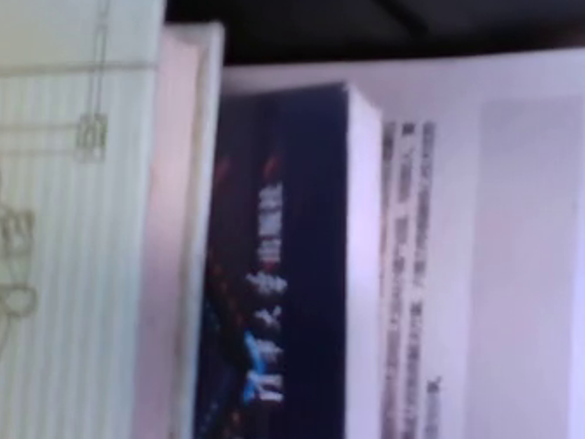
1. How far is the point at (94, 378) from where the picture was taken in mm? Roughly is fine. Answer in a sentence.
From where the picture was taken, the point at (94, 378) is about 128 mm away.
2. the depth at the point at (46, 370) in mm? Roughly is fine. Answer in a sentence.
The point at (46, 370) sits 130 mm from the camera.
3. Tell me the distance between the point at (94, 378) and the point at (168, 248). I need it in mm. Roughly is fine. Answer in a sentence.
The estimated distance from the point at (168, 248) to the point at (94, 378) is 20 mm.
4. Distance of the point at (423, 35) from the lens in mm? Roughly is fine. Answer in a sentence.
The point at (423, 35) is at a depth of 203 mm.
